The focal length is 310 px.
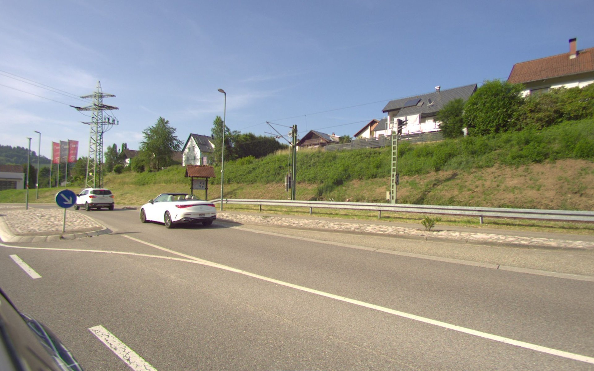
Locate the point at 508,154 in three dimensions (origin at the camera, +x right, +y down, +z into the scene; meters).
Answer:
(16.41, -2.18, 23.40)

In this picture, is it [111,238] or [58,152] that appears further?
[58,152]

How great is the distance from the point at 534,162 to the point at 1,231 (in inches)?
1150

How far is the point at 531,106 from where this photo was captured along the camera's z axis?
24905mm

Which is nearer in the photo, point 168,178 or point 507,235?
point 507,235

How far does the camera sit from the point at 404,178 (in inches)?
1091

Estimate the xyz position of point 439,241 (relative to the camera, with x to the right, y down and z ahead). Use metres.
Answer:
(4.12, 1.55, 8.67)

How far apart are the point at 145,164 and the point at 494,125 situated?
75.0 meters

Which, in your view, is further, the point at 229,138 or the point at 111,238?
the point at 229,138

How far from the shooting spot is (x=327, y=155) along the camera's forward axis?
38.8m

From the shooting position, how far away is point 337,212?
16241mm

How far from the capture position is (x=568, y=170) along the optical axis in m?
19.3

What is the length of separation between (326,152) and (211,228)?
31.6 metres

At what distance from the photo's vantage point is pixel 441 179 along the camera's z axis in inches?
982

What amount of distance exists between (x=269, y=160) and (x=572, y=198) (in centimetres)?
3500

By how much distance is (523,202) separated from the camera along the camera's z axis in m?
19.2

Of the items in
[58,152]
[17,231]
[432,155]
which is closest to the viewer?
[17,231]

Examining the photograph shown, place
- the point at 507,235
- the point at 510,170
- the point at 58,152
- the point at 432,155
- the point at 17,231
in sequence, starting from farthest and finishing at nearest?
the point at 58,152 → the point at 432,155 → the point at 510,170 → the point at 17,231 → the point at 507,235

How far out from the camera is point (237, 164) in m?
52.5

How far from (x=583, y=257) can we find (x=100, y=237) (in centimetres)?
1250

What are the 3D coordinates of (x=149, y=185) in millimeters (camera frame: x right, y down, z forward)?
(-31267, 216, 67761)

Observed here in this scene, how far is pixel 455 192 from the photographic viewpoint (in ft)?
74.0

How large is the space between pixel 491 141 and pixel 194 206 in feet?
83.9
